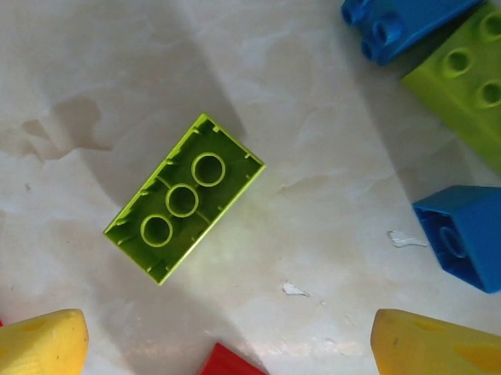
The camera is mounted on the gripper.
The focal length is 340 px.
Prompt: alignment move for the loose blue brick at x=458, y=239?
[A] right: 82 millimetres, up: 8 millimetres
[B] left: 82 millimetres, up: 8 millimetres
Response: [A] right: 82 millimetres, up: 8 millimetres

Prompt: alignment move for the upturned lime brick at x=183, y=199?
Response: left: 19 millimetres, up: 12 millimetres

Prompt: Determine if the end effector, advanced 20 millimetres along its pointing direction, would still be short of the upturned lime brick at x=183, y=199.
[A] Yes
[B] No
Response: [A] Yes

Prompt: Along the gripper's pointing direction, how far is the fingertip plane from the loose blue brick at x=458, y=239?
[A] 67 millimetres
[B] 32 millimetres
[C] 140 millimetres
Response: [B] 32 millimetres

